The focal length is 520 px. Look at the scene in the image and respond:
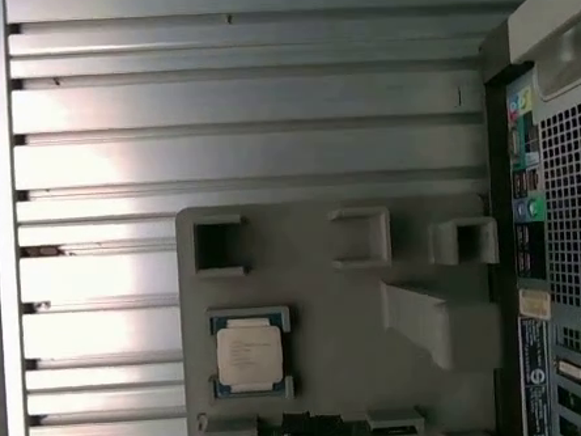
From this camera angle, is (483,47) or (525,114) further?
(483,47)

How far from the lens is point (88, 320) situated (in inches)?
14.09

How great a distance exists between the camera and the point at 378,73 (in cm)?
37.5

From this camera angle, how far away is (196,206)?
14.37 inches

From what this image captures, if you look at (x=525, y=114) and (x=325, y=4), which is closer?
(x=525, y=114)

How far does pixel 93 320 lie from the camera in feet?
1.175

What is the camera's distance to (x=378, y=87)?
1.228 feet

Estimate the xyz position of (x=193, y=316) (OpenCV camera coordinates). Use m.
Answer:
(-0.067, 0.068, 0.355)

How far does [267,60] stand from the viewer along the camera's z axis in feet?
1.221

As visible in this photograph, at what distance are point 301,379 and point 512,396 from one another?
0.149 meters

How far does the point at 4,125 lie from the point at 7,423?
0.210 meters

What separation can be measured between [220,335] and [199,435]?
0.075 metres

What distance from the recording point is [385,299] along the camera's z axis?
36.1 cm

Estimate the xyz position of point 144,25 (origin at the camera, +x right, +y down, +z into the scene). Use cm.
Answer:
(-10.3, -13.6, 36.9)

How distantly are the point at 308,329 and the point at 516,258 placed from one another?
0.151m

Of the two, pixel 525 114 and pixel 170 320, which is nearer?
pixel 525 114

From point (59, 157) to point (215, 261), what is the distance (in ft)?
0.434

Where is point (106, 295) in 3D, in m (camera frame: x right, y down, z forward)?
(-0.129, 0.054, 0.359)

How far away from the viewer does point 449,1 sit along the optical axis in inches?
14.89

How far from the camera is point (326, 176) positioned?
1.216ft

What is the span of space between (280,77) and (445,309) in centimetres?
21.5
